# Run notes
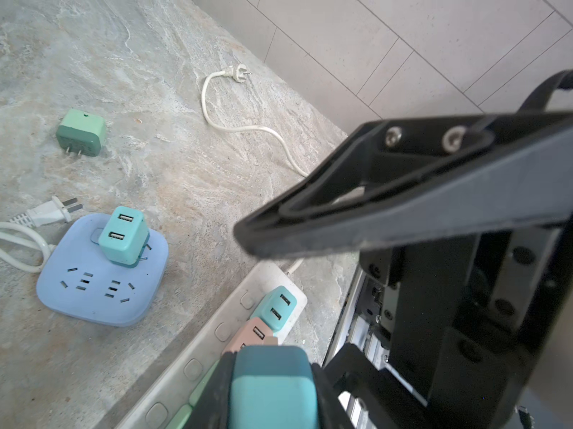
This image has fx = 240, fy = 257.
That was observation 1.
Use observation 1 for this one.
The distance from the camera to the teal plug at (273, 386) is 72 millimetres.
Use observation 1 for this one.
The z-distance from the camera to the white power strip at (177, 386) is 206 millimetres.
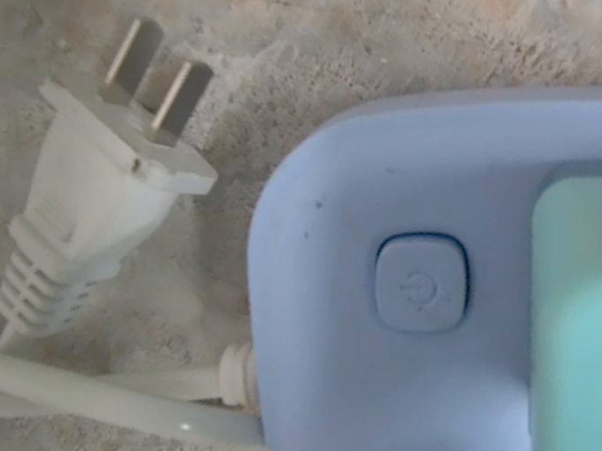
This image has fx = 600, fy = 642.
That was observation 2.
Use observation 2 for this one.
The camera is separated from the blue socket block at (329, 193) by 96 millimetres.
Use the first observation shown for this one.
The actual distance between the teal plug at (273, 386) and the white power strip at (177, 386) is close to 193 millimetres.
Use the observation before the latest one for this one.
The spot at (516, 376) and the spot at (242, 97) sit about 507 millimetres from each other.
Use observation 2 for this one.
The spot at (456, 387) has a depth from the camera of 98 millimetres.
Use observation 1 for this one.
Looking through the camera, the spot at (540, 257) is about 82 millimetres away.
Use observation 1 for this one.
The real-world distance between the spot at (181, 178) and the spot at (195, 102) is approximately 158 millimetres.
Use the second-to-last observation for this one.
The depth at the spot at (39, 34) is 341 millimetres.
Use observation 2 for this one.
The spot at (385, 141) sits 92 millimetres from the camera.
